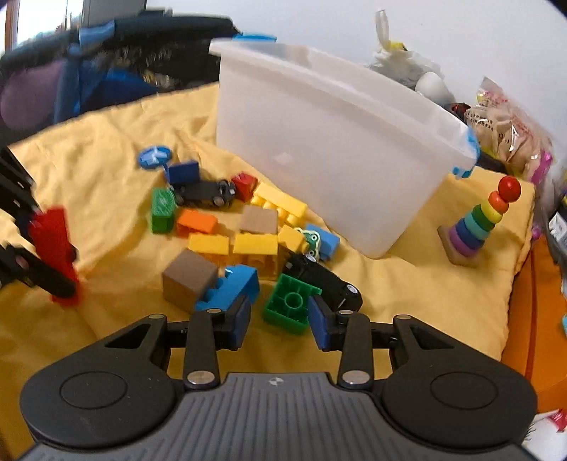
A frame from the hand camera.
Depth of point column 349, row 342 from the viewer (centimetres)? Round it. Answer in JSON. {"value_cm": 8}
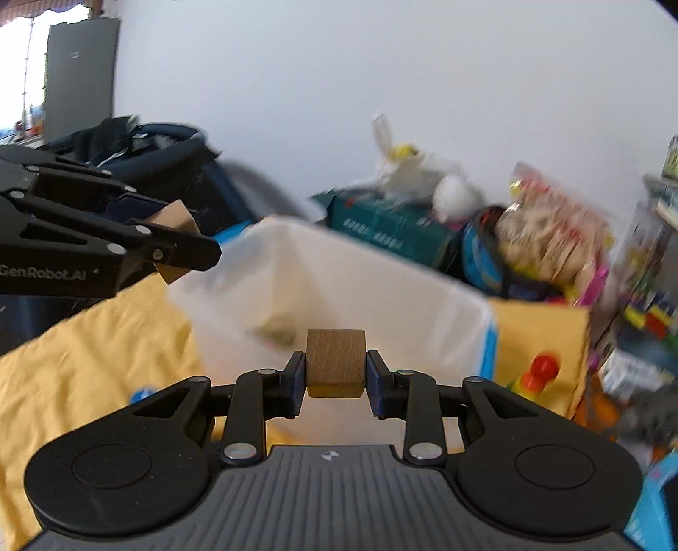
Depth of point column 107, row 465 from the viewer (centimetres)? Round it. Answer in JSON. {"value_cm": 4}
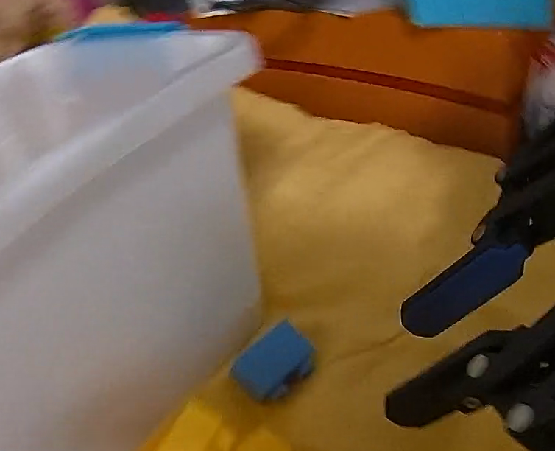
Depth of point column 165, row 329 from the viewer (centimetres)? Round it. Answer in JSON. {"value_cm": 19}
